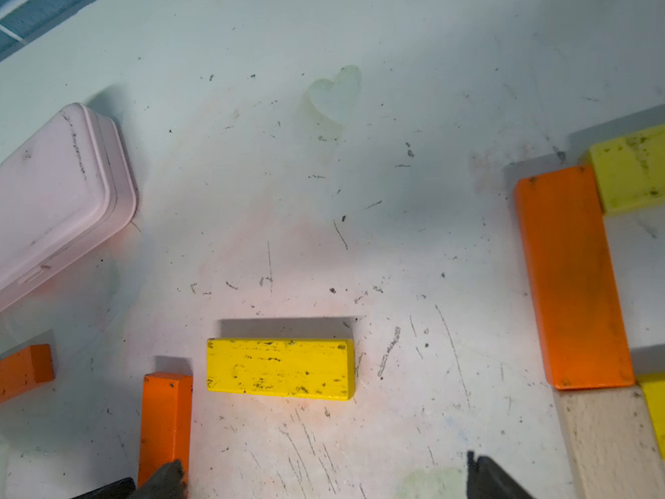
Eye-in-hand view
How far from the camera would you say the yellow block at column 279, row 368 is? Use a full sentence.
The yellow block at column 279, row 368 has a depth from the camera of 0.186 m.
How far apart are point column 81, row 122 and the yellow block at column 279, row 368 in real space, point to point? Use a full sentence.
Taking depth into account, point column 81, row 122 and the yellow block at column 279, row 368 are 0.214 m apart.
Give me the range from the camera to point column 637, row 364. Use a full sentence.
The scene depth at point column 637, row 364 is 0.150 m.
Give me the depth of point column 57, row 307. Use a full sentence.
Seen from the camera, point column 57, row 307 lies at a depth of 0.272 m.
